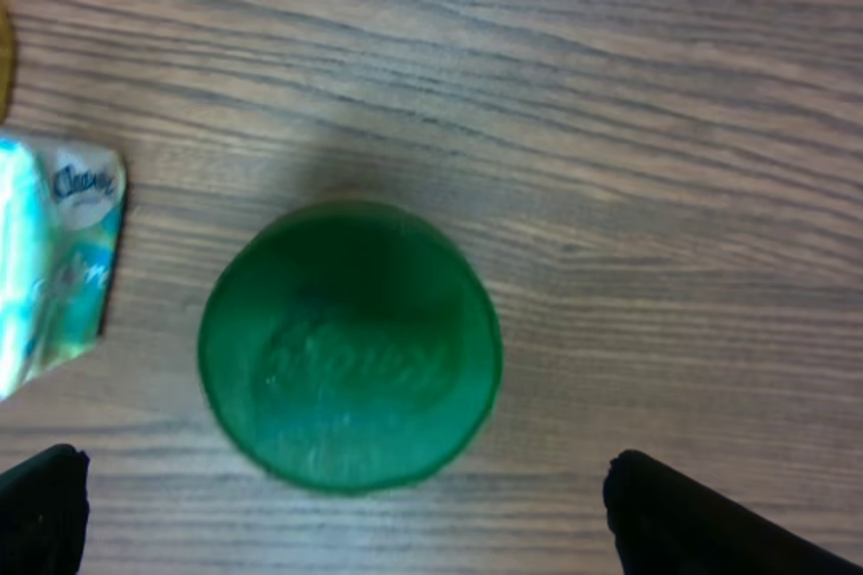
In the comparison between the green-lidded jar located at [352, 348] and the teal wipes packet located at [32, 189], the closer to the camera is the green-lidded jar.
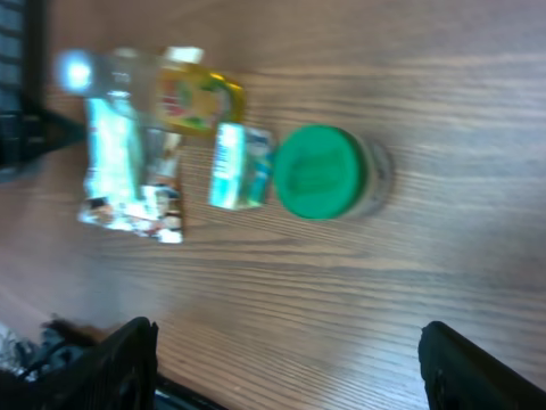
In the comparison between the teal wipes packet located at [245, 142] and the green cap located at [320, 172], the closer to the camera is the green cap.
